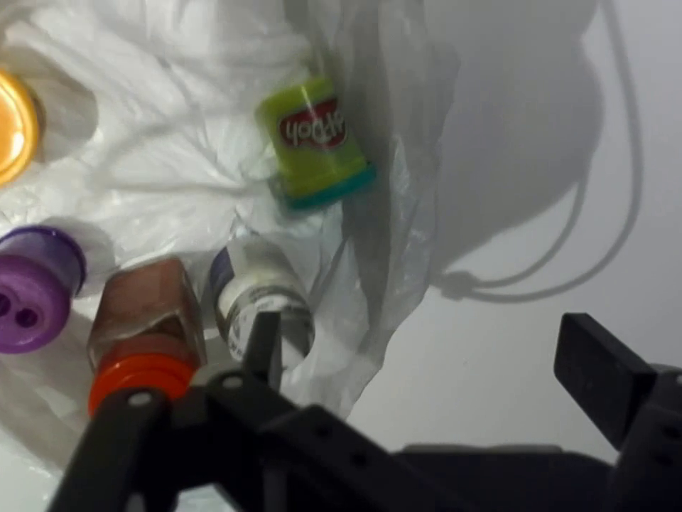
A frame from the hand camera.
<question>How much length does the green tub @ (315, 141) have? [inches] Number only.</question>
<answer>2.3</answer>
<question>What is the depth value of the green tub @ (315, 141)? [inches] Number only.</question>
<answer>9.8</answer>
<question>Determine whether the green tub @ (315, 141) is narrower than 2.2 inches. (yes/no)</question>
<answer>yes</answer>
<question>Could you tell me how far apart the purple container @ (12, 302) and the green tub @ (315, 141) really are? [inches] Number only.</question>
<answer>5.9</answer>
